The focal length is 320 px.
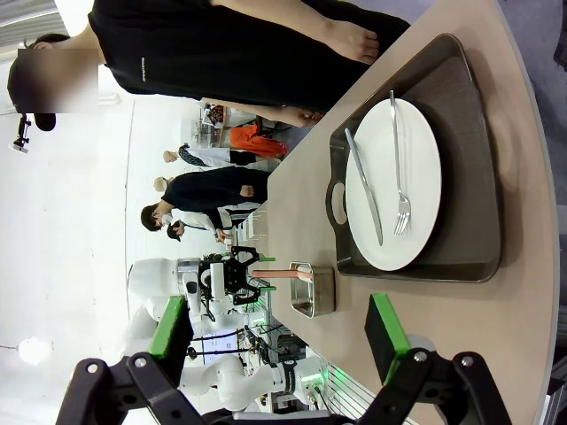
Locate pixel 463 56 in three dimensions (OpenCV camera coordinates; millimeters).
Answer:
(201, -182, 289)

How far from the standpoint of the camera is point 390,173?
0.470 m

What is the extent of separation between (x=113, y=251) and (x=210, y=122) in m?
2.217

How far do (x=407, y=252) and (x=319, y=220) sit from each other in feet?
1.282

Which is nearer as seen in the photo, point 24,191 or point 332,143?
point 332,143

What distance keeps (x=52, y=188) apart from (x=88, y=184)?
55.0 centimetres

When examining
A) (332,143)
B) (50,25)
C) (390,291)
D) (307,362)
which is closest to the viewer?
(390,291)

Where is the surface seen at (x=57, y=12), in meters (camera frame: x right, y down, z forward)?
(-2.680, -2.416, 2.515)

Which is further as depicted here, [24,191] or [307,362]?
[24,191]

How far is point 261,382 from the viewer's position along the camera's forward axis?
1047 millimetres

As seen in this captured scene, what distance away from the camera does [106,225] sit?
3921 mm

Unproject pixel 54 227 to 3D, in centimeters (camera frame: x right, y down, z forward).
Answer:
(-316.3, 12.7, 362.3)

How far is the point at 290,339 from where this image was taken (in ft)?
7.267

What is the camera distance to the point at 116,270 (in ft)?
13.122

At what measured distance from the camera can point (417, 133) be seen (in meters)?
0.398

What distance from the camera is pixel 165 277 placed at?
0.694m

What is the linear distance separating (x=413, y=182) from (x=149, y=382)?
1.341ft

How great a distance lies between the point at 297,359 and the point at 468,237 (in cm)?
212.3

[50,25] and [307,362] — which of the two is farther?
[50,25]

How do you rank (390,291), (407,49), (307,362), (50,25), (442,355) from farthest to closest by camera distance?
(50,25), (307,362), (390,291), (407,49), (442,355)

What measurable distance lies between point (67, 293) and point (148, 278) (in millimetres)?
4182

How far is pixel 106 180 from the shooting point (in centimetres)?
388.6

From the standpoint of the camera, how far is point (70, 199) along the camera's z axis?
3.701 meters
